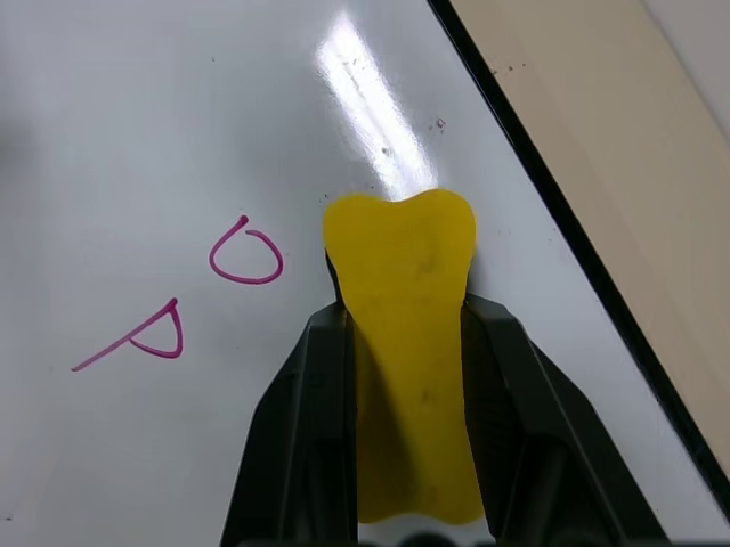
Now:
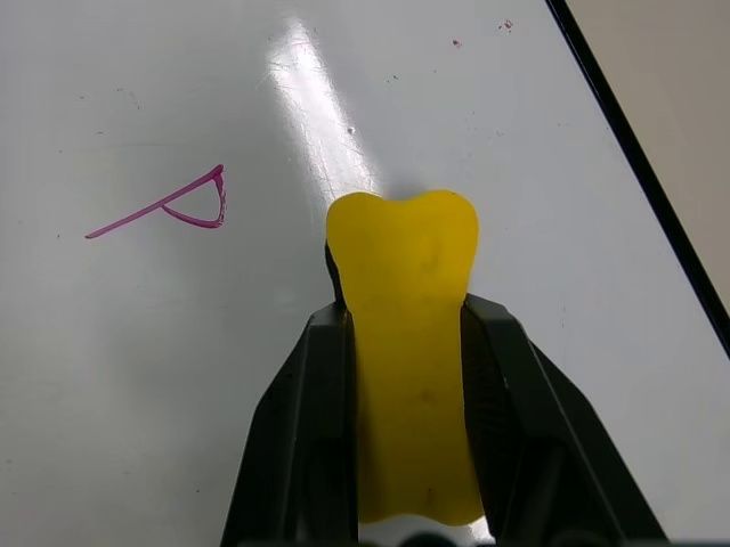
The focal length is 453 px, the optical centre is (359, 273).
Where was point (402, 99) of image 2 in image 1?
hidden
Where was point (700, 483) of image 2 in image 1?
out of view
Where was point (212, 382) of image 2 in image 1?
[204, 503]
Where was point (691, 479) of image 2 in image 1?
out of view
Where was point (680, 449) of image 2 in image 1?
out of view
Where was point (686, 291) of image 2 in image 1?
[649, 418]
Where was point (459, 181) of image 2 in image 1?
hidden
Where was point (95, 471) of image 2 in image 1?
out of view
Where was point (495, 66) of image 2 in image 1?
hidden
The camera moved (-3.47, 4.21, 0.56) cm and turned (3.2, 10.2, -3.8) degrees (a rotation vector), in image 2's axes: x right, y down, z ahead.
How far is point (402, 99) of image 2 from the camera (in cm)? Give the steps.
In image 1: hidden, so can't triangulate
Estimated depth ≈ 11.4 cm
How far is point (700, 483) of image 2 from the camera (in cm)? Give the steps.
In image 1: out of view, so can't triangulate
Estimated depth ≈ 11.1 cm
